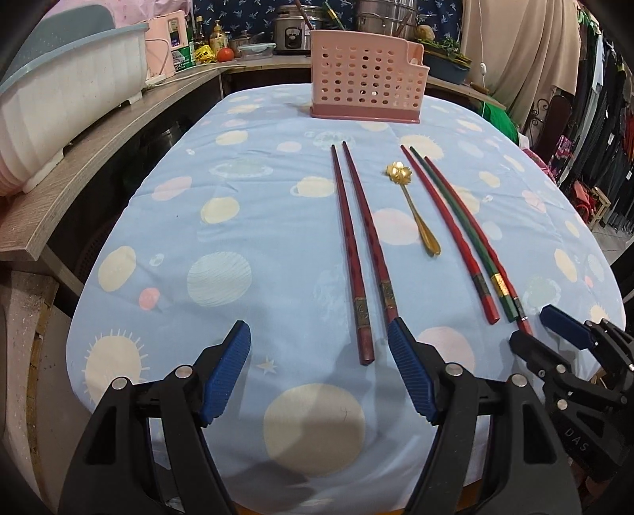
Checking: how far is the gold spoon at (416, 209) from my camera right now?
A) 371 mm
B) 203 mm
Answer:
B
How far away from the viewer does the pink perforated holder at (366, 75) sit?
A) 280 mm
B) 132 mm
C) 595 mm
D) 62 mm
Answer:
A
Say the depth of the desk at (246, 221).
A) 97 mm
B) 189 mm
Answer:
B
